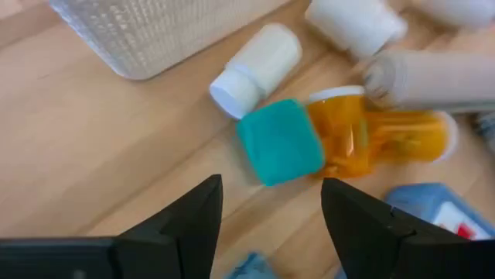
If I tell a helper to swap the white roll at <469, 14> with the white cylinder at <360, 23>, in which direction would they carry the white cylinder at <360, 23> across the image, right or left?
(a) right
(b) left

a

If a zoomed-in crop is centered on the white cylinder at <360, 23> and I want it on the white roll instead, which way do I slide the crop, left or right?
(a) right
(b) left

a

